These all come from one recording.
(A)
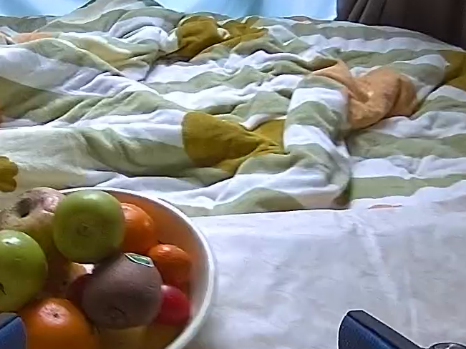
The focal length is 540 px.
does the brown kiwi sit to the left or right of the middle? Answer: Left.
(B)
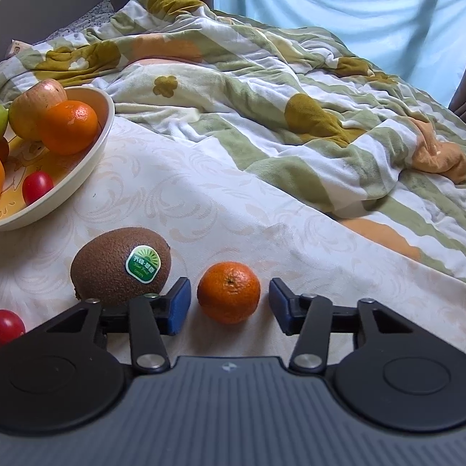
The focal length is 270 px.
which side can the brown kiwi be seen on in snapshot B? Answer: Left.
